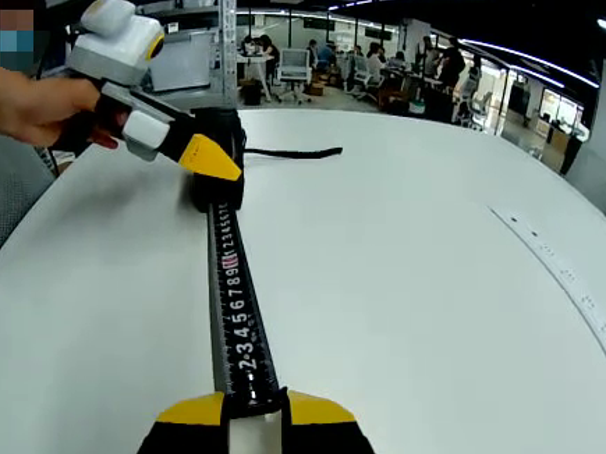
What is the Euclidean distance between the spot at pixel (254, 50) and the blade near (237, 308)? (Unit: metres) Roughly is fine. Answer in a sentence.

A straight line from the spot at pixel (254, 50) to the blade near (237, 308) would be 4.56 m long.

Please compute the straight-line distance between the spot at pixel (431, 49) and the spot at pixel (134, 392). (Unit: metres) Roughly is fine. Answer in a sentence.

The straight-line distance between the spot at pixel (431, 49) and the spot at pixel (134, 392) is 5.79 m.

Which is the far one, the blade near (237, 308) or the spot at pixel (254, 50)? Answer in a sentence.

Of the pair the blade near (237, 308) and the spot at pixel (254, 50), the one farther out is the spot at pixel (254, 50).

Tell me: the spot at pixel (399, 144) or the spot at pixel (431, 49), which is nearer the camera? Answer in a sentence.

Checking the spot at pixel (399, 144) against the spot at pixel (431, 49), the one with less depth is the spot at pixel (399, 144).

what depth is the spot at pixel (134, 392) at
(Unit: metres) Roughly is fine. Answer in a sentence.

Relative to the camera, the spot at pixel (134, 392) sits at a depth of 0.12 m.

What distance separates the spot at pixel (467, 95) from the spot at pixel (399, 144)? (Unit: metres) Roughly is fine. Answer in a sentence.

A straight line from the spot at pixel (467, 95) to the spot at pixel (399, 144) would be 5.36 m long.

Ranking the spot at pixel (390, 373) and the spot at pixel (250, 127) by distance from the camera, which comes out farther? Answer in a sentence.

Of the two, the spot at pixel (390, 373) and the spot at pixel (250, 127), the farther is the spot at pixel (250, 127).

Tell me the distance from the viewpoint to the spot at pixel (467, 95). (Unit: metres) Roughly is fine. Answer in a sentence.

The estimated depth of the spot at pixel (467, 95) from the camera is 4.39 m.

